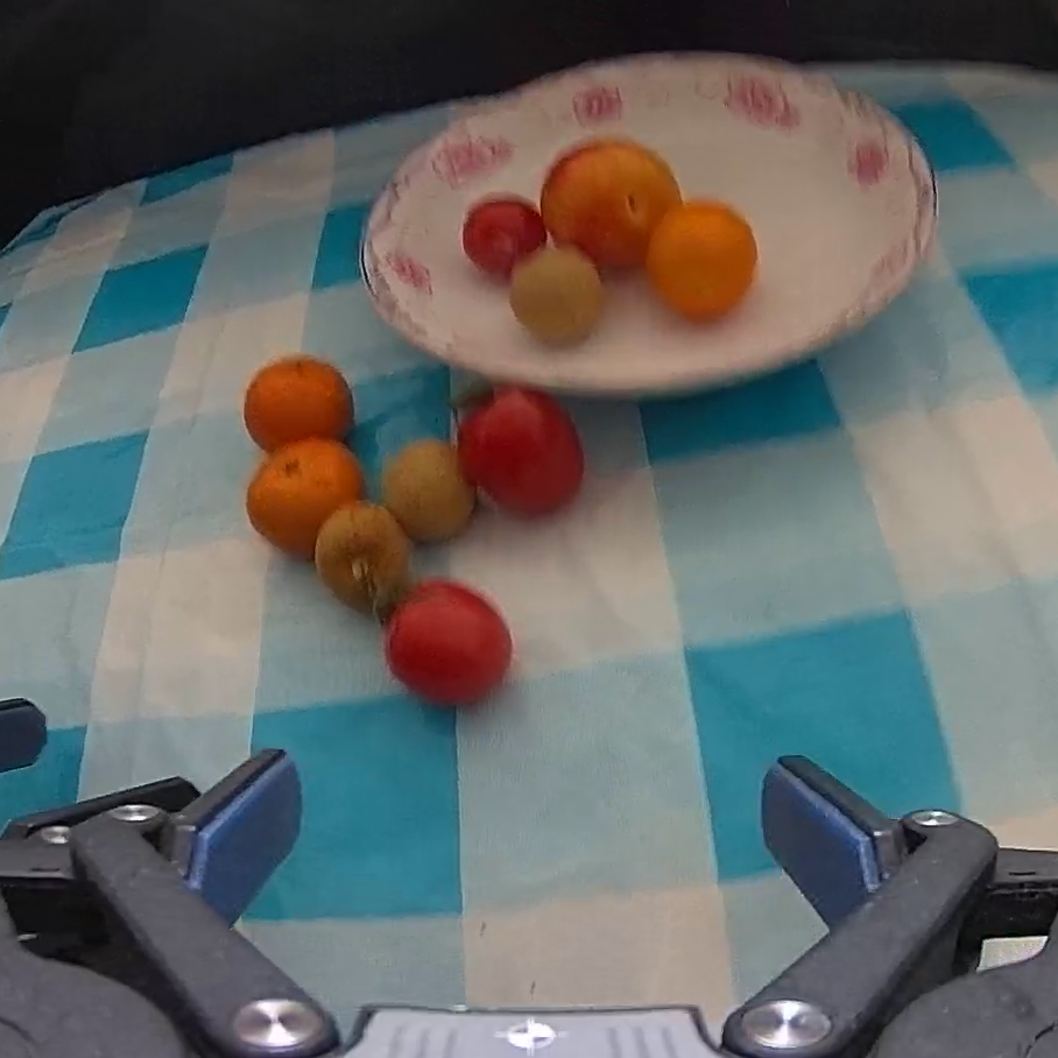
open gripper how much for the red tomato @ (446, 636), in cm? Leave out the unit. 2.9
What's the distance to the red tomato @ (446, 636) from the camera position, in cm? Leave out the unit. 19.5
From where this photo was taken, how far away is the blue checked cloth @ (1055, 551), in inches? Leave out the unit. 7.4
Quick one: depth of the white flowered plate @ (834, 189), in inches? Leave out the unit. 10.3
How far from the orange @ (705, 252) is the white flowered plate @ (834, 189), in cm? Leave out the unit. 7.3
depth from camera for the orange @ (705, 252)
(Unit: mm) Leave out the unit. 229
